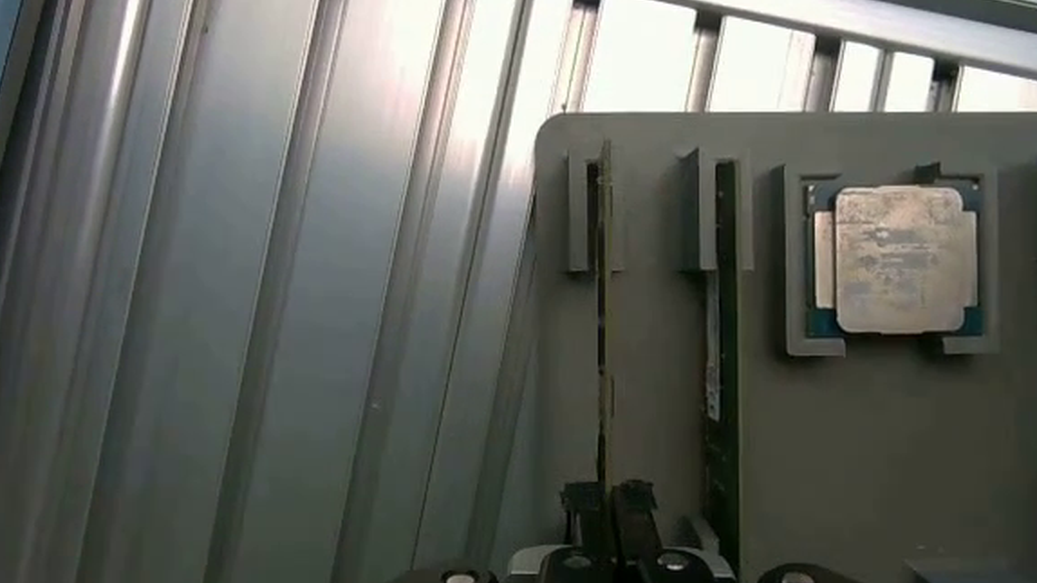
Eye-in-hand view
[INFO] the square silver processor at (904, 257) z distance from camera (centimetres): 20.8
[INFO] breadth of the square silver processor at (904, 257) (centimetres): 4.3
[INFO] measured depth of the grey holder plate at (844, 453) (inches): 8.7
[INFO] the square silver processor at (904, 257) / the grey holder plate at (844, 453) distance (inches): 2.5
